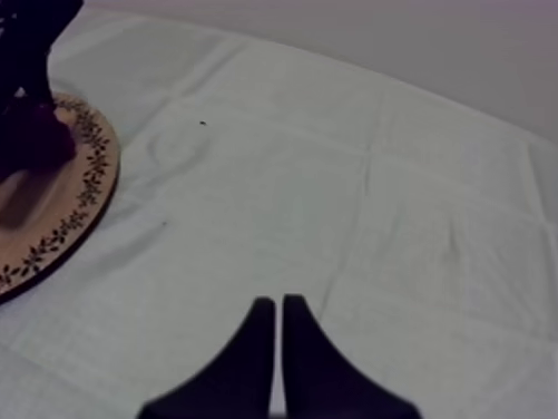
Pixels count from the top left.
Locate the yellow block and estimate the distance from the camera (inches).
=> Not in this picture
cloth visible? Return a boolean.
=> True
What depth would a depth sensor at the camera report for point (265,125)? Measure in inches. Just the number.
=> 17.6
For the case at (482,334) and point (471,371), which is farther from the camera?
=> Case not found
